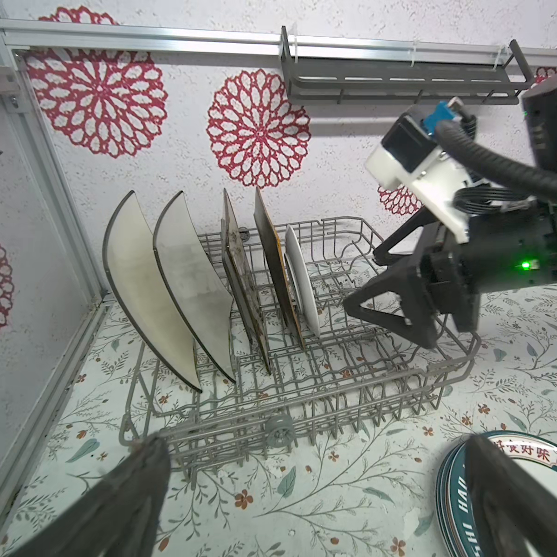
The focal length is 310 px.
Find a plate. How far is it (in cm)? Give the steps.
Position in the image: (299, 273)
Opposite edges: (287, 228), (316, 335)
Apparent size = √((316 - 287)² + (335 - 228)²) = 111 px
Real size ≈ 16.4 cm
Distance = focal length × real size / apparent size = 310 × 16.4 / 111 = 45.8 cm
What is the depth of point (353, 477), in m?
0.360
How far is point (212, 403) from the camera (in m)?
0.436
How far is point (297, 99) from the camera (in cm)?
53.5
